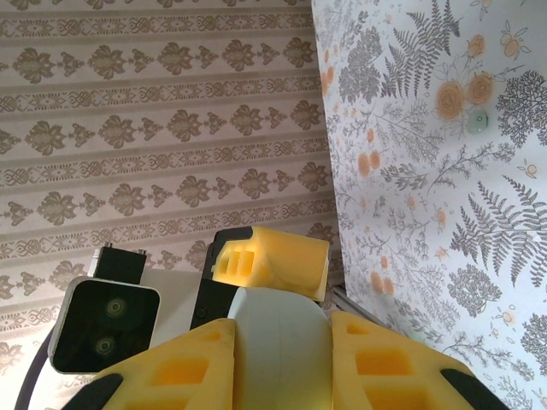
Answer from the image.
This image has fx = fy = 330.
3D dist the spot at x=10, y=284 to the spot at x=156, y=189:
0.341 meters.
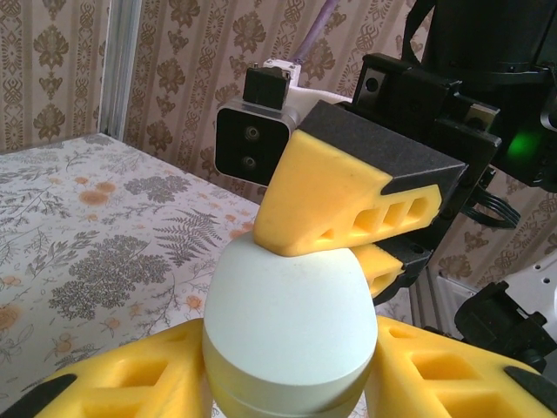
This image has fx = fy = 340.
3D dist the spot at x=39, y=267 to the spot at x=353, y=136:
0.412 meters.
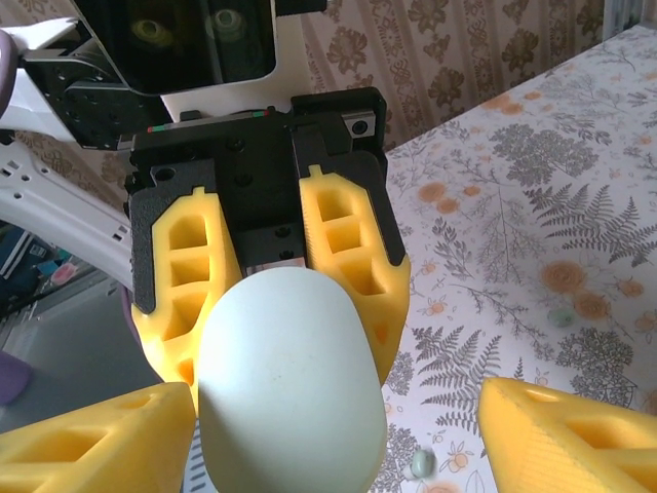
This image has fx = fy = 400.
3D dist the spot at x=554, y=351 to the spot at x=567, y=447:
0.352 meters.
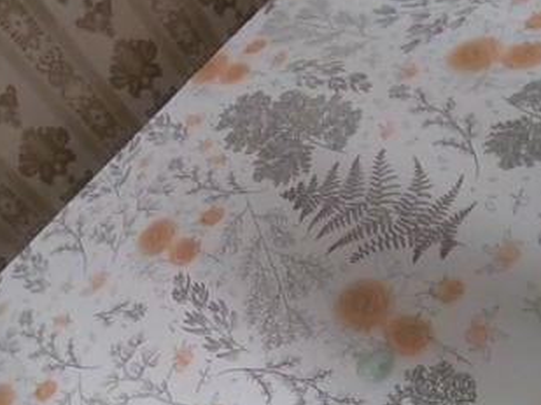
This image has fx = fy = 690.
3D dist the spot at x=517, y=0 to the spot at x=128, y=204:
0.385 meters.
